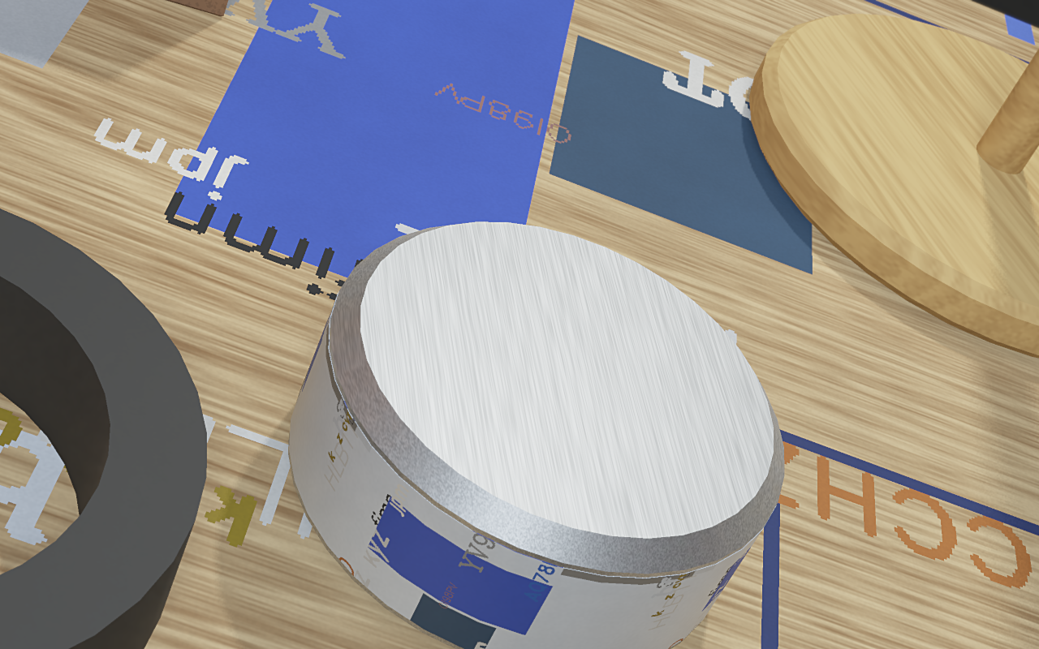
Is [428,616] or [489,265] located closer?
[428,616]

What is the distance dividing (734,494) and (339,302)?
0.246ft

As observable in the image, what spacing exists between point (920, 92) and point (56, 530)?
11.28 inches

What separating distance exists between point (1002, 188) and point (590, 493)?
0.217m

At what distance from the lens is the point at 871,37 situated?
50.0 cm

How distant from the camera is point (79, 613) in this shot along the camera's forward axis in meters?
0.249

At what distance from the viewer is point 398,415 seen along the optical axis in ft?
0.935

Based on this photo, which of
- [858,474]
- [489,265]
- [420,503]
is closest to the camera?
[420,503]

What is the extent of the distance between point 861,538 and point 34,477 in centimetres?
16.4

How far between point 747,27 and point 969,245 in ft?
0.361

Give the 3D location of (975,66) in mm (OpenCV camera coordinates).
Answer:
(131, -74, 510)

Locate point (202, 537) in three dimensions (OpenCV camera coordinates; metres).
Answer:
(-0.053, 0.036, 0.299)

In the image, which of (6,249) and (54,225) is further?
(54,225)

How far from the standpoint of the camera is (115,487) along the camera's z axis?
10.55 inches

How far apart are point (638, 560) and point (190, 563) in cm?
7.4

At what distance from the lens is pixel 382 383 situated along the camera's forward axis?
289 mm

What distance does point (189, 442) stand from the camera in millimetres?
280

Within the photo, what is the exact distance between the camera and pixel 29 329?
0.969 feet

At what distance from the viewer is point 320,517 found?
0.987 feet

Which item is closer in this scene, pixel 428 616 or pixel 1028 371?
pixel 428 616

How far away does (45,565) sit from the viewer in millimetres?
253

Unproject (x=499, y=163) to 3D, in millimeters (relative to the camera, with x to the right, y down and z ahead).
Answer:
(-5, -37, 413)

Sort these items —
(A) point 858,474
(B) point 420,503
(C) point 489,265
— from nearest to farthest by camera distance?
1. (B) point 420,503
2. (C) point 489,265
3. (A) point 858,474
